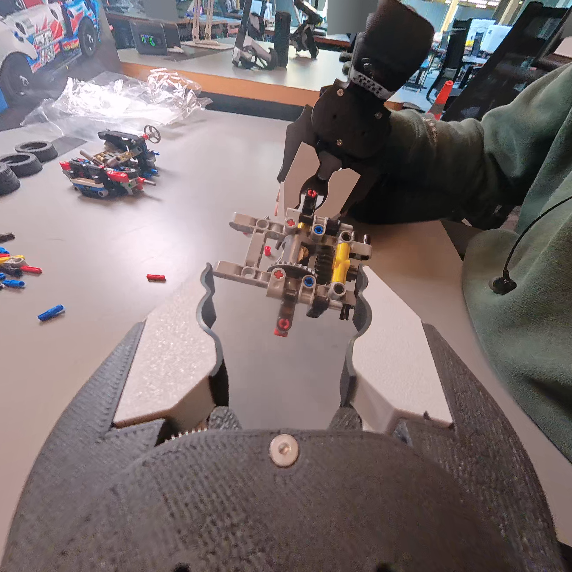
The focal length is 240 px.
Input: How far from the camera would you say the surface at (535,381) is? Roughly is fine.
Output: ~0.16 m
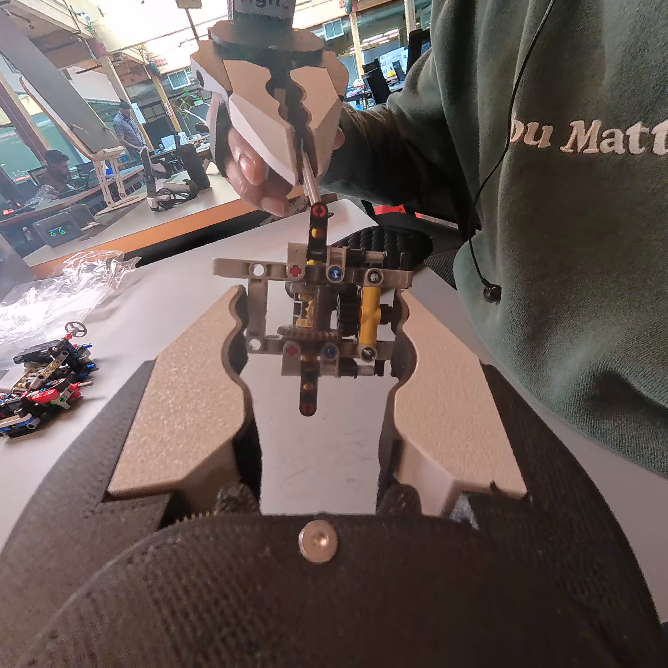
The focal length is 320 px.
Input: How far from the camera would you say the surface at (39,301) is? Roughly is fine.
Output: ~0.48 m
